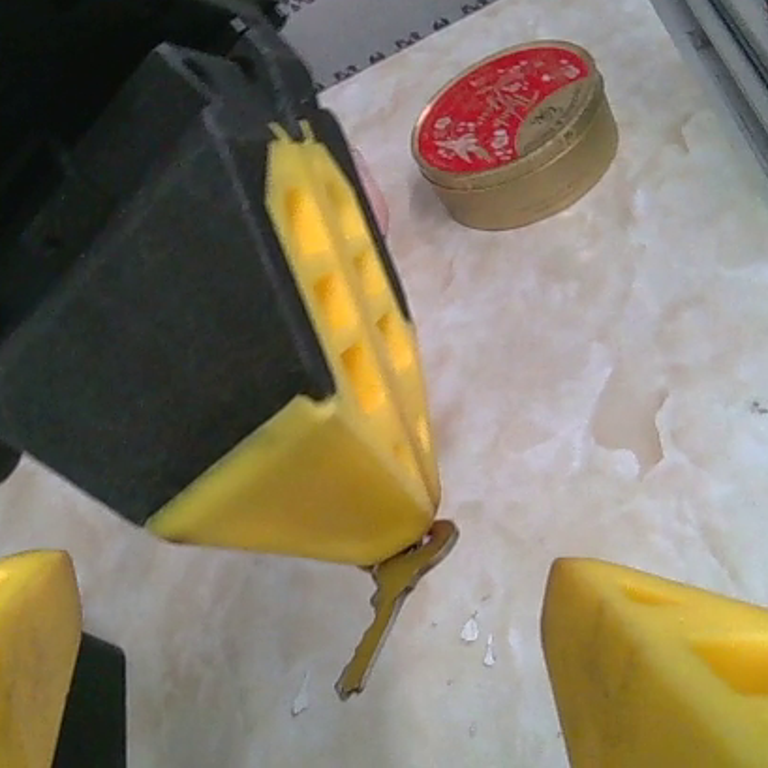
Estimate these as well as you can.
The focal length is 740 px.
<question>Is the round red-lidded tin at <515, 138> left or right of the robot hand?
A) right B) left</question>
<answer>A)</answer>
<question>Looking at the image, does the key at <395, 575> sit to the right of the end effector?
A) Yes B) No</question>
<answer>A)</answer>
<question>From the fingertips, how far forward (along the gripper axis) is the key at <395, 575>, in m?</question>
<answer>0.018 metres</answer>
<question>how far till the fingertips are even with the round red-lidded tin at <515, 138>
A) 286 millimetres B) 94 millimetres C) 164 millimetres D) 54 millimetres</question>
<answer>A)</answer>
